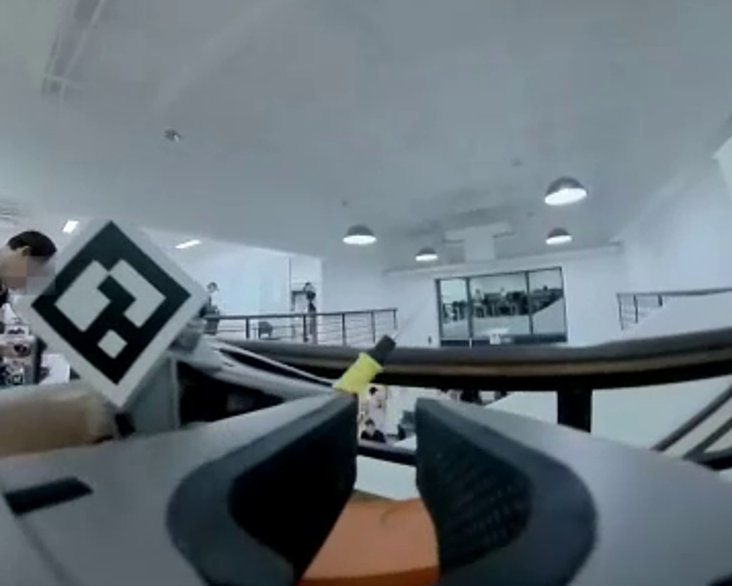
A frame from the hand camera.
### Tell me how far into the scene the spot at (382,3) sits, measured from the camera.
1.80 m or so.

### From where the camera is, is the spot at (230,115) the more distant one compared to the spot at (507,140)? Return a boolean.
false

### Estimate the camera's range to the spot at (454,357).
It's roughly 0.52 m from the lens.

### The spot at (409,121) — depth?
Estimated at 3.38 m.

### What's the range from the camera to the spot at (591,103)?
That's 2.69 m.

